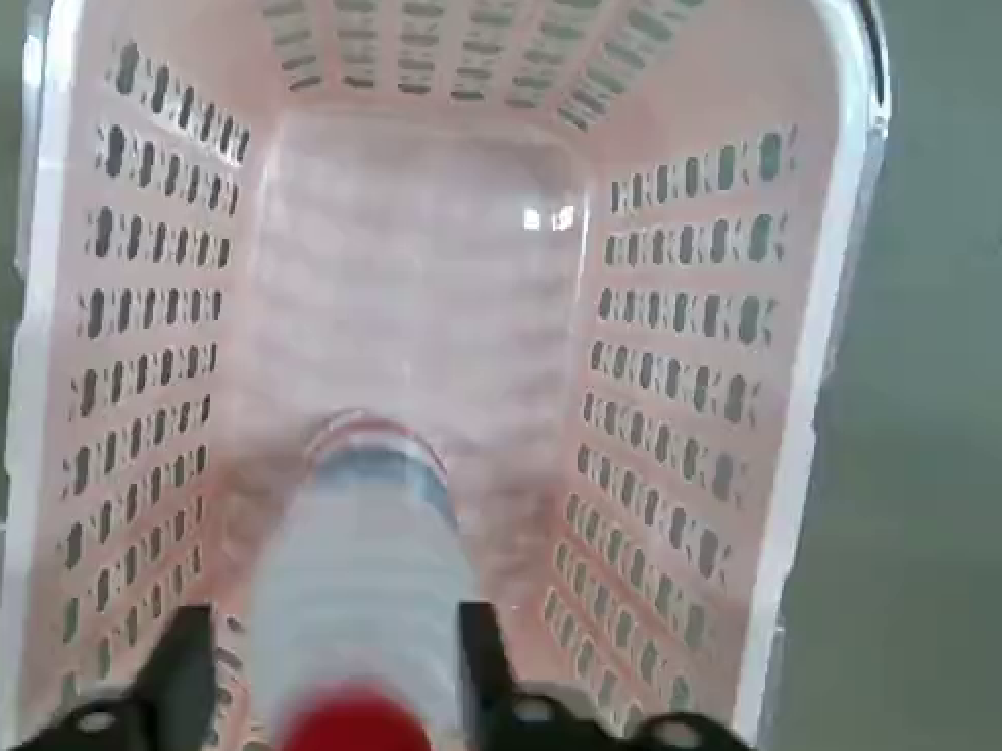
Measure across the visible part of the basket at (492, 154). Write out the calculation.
True size: about 19.0 cm
Edge pixels: (21, 325), (824, 371)
Size in the image = sqrt((824 - 21)^2 + (371 - 325)^2) = 804 px
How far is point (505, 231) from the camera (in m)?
0.352
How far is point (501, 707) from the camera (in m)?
0.109
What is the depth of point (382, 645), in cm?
15.3
